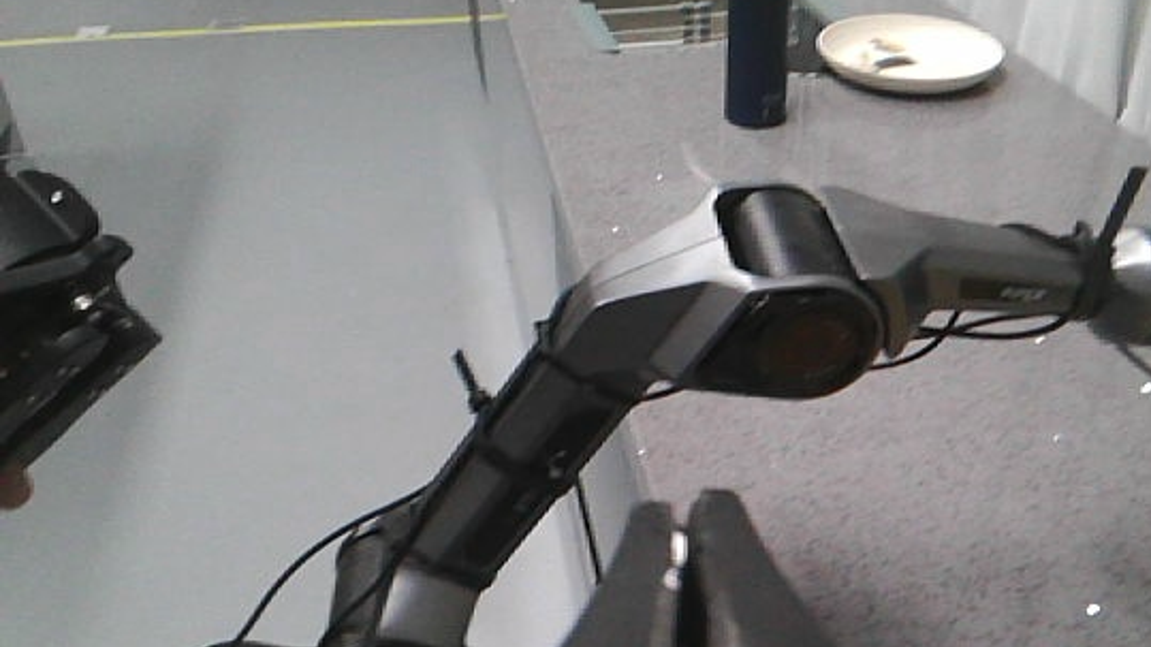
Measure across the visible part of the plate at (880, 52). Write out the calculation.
Physical size: about 21.4 cm
Edges: (821, 53), (1002, 53)
Apparent size = 1002 - 821 = 181 px
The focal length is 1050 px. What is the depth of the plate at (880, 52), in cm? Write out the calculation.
Depth = focal length * physical size / apparent size = 1050 * 21.4 / 181 = 124.1 cm
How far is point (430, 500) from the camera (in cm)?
50.7
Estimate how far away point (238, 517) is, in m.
1.837
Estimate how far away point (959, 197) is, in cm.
100.6
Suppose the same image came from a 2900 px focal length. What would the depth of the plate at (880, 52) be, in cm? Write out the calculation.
Depth = focal length * physical size / apparent size = 2900 * 21.4 / 181 = 342.9 cm
